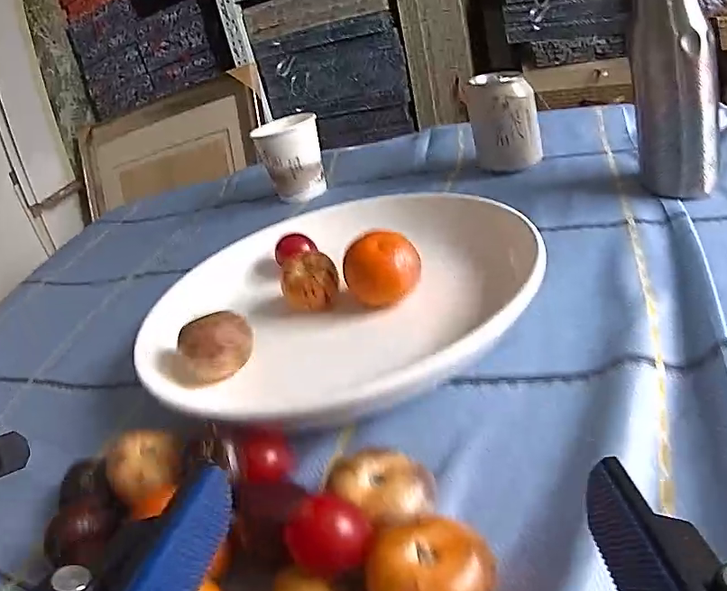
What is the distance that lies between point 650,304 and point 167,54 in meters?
1.60

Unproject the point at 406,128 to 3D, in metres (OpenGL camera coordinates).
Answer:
(0.108, 0.442, -1.424)

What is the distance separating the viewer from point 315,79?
1.40 m

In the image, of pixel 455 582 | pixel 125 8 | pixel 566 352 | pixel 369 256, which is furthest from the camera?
pixel 125 8

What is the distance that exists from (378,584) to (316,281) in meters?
0.22

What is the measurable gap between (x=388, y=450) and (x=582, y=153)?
16.39 inches

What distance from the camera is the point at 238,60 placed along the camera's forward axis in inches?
55.24

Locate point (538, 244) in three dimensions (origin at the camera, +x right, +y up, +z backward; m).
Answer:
(0.098, 0.029, -0.301)

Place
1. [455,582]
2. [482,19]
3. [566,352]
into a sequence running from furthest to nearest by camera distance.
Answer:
[482,19]
[566,352]
[455,582]

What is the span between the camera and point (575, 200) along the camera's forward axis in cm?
42.5

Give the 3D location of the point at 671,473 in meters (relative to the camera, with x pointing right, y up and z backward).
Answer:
(0.124, -0.072, -0.192)

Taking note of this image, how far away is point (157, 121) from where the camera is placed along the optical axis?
1.45m

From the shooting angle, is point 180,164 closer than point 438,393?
No

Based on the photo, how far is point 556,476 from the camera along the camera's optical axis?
0.694ft

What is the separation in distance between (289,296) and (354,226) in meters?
0.10

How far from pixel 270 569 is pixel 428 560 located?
73 millimetres

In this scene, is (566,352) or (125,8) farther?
(125,8)

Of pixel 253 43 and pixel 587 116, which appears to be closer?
pixel 587 116

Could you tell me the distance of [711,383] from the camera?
0.22 metres

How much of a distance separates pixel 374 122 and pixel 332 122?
0.12 meters

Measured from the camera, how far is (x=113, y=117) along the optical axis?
5.215ft

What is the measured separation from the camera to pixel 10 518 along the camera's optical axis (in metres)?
0.27

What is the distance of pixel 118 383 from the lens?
0.37 meters
